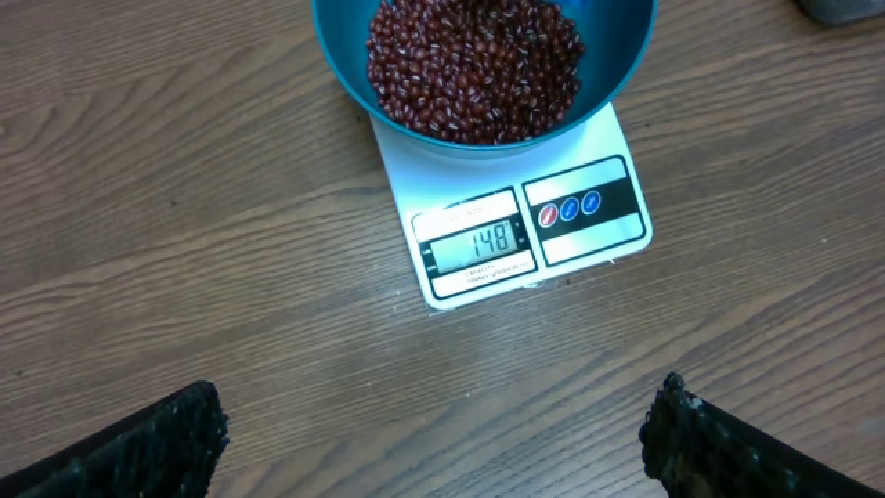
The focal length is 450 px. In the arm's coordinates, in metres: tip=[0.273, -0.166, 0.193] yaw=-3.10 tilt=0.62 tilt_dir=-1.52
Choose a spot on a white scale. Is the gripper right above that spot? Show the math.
White scale: pixel (517, 219)
Going straight down, the gripper lands at: (442, 351)
Error right in the image: about 0.047 m
Error up in the image: about 0.083 m
Image right, in the arm's axes = (cos(yaw), sin(yaw)) = (cos(-3.10), sin(-3.10)) = (-0.999, -0.042)
Image up, in the arm's axes = (-sin(yaw), cos(yaw)) = (0.042, -0.999)
Move = error right * image right + error up * image up = 0.047 * (-0.999, -0.042) + 0.083 * (0.042, -0.999) = (-0.043, -0.085) m
Target = tip + move = (0.273, -0.166) + (-0.043, -0.085) = (0.230, -0.251) m
Length of the move = sqrt((-0.043)^2 + (-0.085)^2) = 0.095 m
Lined up (within 0.02 m)? 0.095 >= 0.02, so no
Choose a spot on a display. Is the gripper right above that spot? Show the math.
Display: pixel (484, 242)
Going straight down, the gripper lands at: (442, 351)
Error right in the image: about 0.027 m
Error up in the image: about 0.068 m
Image right, in the arm's axes = (cos(yaw), sin(yaw)) = (cos(-3.10), sin(-3.10)) = (-0.999, -0.042)
Image up, in the arm's axes = (-sin(yaw), cos(yaw)) = (0.042, -0.999)
Move = error right * image right + error up * image up = 0.027 * (-0.999, -0.042) + 0.068 * (0.042, -0.999) = (-0.024, -0.069) m
Target = tip + move = (0.273, -0.166) + (-0.024, -0.069) = (0.249, -0.235) m
Length of the move = sqrt((-0.024)^2 + (-0.069)^2) = 0.073 m
Lined up (within 0.02 m)? 0.073 >= 0.02, so no
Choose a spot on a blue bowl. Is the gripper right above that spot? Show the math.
Blue bowl: pixel (616, 21)
Going straight down, the gripper lands at: (442, 351)
Error right in the image: about 0.090 m
Error up in the image: about 0.175 m
Image right, in the arm's axes = (cos(yaw), sin(yaw)) = (cos(-3.10), sin(-3.10)) = (-0.999, -0.042)
Image up, in the arm's axes = (-sin(yaw), cos(yaw)) = (0.042, -0.999)
Move = error right * image right + error up * image up = 0.090 * (-0.999, -0.042) + 0.175 * (0.042, -0.999) = (-0.083, -0.179) m
Target = tip + move = (0.273, -0.166) + (-0.083, -0.179) = (0.190, -0.345) m
Length of the move = sqrt((-0.083)^2 + (-0.179)^2) = 0.197 m
Lined up (within 0.02 m)? 0.197 >= 0.02, so no
